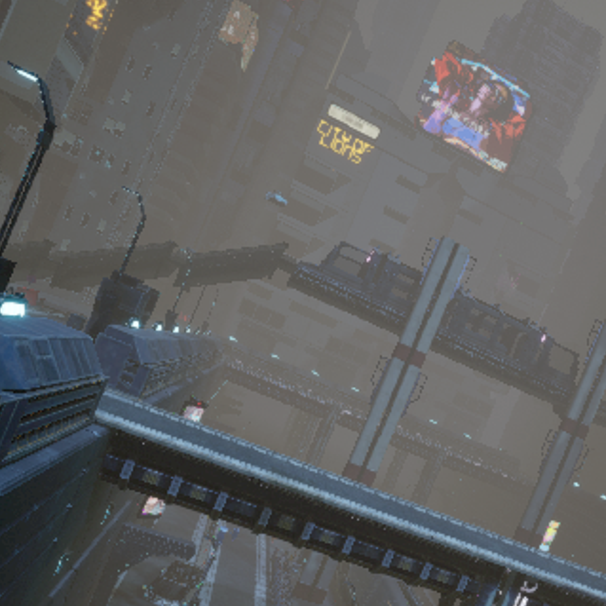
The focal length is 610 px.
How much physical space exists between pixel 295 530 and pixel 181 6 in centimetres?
5935

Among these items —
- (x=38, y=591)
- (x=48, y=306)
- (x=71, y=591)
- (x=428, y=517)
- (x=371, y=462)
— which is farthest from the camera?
(x=48, y=306)

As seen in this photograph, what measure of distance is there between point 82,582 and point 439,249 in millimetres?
29569

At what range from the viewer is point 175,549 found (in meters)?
29.9

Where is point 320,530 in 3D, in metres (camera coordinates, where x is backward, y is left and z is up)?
(-17.74, -0.54, -6.95)

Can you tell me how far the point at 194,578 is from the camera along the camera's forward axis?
3596 cm

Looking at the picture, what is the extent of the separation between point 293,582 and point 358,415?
2627 cm

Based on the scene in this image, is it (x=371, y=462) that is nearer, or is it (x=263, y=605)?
(x=263, y=605)

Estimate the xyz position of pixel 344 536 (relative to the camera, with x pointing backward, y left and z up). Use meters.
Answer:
(-17.78, -1.29, -7.20)

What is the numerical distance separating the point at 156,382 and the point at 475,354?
25145 mm

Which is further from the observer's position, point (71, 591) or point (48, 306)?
point (48, 306)

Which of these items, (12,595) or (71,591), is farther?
(71,591)

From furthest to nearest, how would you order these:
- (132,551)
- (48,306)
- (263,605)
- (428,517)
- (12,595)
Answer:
(48,306), (263,605), (132,551), (428,517), (12,595)

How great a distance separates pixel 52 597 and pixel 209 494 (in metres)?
6.22

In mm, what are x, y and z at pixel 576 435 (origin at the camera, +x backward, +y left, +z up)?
(-41983, -20581, -9983)

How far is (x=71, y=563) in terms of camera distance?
68.6 feet

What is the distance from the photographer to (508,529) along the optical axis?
229ft

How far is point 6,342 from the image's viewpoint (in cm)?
1116

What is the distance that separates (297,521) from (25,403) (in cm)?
928

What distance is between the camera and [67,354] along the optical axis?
1397cm

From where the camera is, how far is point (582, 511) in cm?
5725

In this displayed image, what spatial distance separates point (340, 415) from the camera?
68.9 m

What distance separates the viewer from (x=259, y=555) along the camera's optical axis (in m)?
46.4
